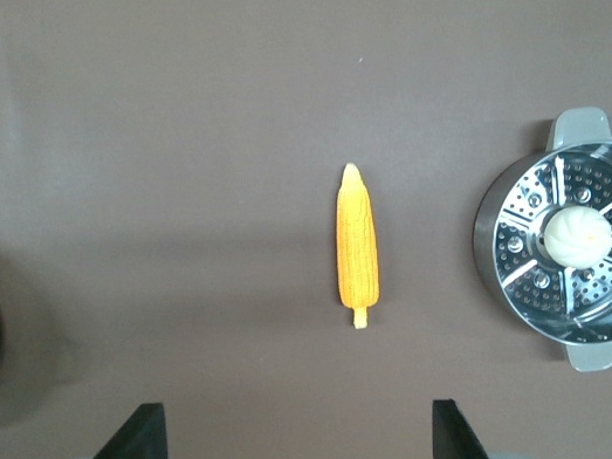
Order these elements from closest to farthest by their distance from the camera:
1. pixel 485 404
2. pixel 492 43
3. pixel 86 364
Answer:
pixel 492 43 < pixel 485 404 < pixel 86 364

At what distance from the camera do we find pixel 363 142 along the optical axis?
578 millimetres

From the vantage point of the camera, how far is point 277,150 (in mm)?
588

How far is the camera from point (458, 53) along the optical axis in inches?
22.02

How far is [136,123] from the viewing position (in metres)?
0.598

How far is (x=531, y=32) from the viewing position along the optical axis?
0.550 meters

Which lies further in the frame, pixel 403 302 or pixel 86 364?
pixel 86 364

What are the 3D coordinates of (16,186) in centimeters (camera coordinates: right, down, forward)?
(-38.2, -5.6, 61.8)

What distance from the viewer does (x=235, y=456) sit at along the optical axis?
2.061ft

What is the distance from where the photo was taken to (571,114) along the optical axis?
500 millimetres

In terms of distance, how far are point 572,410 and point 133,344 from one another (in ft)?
1.988

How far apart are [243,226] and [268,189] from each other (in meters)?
0.059

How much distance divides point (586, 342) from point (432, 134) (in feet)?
1.025

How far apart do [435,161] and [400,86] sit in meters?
0.104

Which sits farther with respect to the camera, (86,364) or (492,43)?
(86,364)

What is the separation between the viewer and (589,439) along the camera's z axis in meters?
0.588

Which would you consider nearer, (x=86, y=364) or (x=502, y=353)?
(x=502, y=353)

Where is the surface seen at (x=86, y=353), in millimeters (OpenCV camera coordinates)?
(-302, 171, 632)

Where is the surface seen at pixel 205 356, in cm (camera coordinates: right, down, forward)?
(-13.6, 17.3, 61.9)

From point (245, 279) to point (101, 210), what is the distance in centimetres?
21.1

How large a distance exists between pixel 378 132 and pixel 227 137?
7.61 inches

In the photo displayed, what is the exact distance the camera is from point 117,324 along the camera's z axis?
2.050 ft

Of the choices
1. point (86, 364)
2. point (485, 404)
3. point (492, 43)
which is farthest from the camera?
point (86, 364)
